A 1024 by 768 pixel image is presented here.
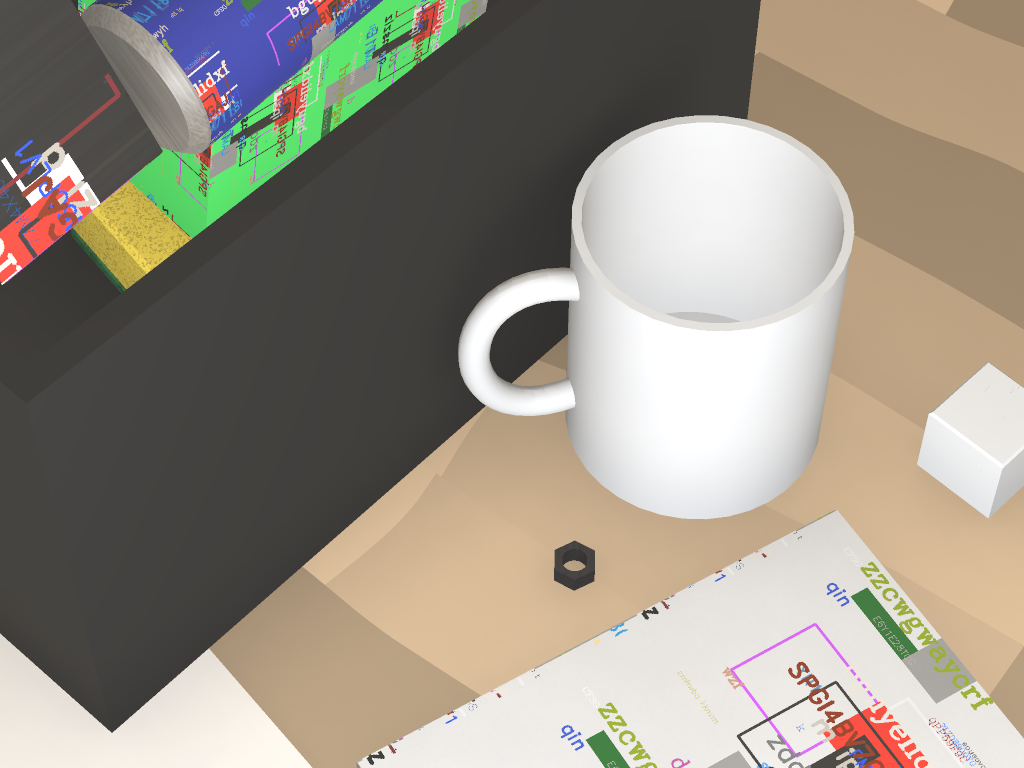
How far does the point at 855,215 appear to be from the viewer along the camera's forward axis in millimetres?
891

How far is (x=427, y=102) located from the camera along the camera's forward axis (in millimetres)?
695

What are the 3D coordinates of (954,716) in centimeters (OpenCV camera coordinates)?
(13.3, 10.0, 75.6)

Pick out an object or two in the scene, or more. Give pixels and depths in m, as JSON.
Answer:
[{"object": "cube", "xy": [978, 440], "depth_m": 0.796}, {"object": "mug", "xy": [698, 259], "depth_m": 0.837}]

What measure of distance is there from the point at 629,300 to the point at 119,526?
163mm

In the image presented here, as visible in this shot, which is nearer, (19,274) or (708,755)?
(708,755)

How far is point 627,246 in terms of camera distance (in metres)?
0.820

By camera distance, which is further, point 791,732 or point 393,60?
point 393,60

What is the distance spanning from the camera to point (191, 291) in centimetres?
65.6

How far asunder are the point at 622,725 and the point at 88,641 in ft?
0.527

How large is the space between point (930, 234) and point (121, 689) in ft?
1.080

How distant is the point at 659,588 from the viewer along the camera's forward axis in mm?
798

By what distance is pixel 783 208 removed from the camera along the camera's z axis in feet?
2.628

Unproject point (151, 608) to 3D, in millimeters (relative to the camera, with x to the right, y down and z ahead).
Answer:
(-106, 66, 738)

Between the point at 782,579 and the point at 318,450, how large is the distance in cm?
15.0

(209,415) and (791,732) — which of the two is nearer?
(209,415)

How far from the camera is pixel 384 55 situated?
0.826 metres

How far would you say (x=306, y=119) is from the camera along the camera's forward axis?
81.6 cm
